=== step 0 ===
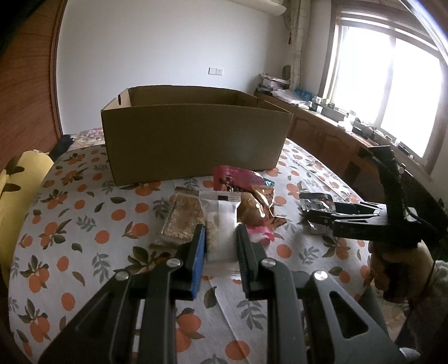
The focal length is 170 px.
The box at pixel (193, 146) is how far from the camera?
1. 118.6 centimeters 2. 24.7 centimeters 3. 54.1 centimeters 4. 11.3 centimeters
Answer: 2
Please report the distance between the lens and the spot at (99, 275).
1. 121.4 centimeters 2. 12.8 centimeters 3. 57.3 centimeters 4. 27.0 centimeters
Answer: 2
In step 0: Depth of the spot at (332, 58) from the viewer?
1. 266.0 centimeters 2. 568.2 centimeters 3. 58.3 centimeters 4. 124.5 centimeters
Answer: 4
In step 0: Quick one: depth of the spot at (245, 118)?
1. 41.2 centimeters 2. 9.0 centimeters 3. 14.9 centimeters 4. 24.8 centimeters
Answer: 4
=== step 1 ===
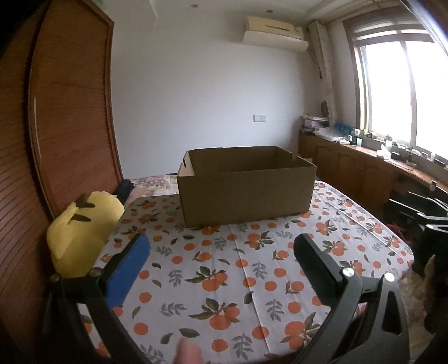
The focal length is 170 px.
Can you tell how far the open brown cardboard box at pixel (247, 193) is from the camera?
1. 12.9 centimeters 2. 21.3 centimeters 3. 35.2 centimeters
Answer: 3
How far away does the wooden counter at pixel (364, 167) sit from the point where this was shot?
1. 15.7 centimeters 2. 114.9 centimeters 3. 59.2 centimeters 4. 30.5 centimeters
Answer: 2
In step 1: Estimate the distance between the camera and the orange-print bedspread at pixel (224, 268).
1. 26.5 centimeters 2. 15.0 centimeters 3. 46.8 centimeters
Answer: 1
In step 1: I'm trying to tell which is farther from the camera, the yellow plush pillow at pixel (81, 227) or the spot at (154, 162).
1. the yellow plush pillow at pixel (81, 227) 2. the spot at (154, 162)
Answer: 2
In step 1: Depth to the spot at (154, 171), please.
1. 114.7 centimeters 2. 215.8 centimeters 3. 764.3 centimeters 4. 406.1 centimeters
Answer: 2
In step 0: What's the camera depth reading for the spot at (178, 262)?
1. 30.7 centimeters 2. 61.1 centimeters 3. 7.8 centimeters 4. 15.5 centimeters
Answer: 3
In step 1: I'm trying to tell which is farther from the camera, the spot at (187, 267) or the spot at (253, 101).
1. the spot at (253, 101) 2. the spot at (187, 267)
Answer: 1
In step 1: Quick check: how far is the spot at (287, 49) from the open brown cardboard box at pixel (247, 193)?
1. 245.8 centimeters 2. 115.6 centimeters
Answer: 1
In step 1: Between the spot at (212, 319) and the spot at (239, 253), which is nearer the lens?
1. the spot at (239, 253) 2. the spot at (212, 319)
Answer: 2
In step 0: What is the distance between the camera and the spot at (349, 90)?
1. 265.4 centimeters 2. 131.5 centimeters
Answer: 2
